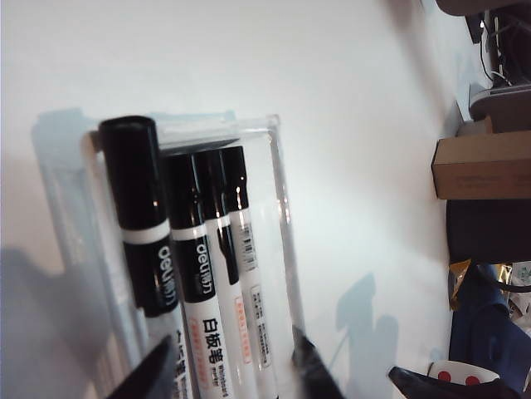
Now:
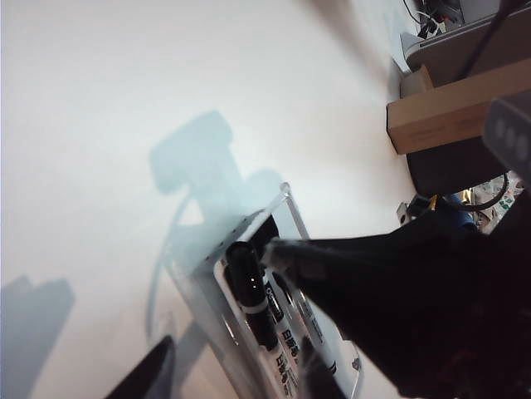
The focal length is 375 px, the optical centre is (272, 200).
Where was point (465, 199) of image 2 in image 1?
[502, 280]
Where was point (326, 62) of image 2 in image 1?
[380, 53]
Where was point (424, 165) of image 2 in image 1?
[464, 221]
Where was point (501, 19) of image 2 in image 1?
out of view
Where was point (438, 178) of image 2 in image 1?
[478, 240]
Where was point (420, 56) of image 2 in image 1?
[487, 105]
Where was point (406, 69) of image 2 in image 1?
[468, 119]
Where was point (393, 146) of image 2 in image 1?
[434, 187]
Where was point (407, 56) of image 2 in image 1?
[473, 101]
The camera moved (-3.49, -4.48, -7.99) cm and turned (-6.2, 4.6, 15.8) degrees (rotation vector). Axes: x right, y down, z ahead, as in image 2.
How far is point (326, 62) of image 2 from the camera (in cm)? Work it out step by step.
Same point in image 1: (380, 53)
Lens distortion: small
Corrected for the turn = (380, 53) rotated by (6.2, -4.6, -15.8) degrees = (302, -14)
Disparity in y = -14 - 62 = -76 px
Pixels from centre = -14 - 200 = -214 px
Depth = (focal length * move down - pixels from centre * move ahead) / disparity = (375 * (-4.48) - (-214) * (-7.99)) / (-76) = (-1680 - 1709.86) / (-76) = -3389.86 / (-76) = 44.6 cm
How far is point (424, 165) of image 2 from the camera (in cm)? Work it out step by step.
Same point in image 1: (464, 221)
Lens distortion: small
Corrected for the turn = (464, 221) rotated by (6.2, -4.6, -15.8) degrees = (422, 133)
Disparity in y = 133 - 165 = -32 px
Pixels from centre = 133 - 200 = -67 px
Depth = (focal length * move down - pixels from centre * move ahead) / disparity = (375 * (-4.48) - (-67) * (-7.99)) / (-32) = (-1680 - 535.33) / (-32) = -2215.33 / (-32) = 69.2 cm
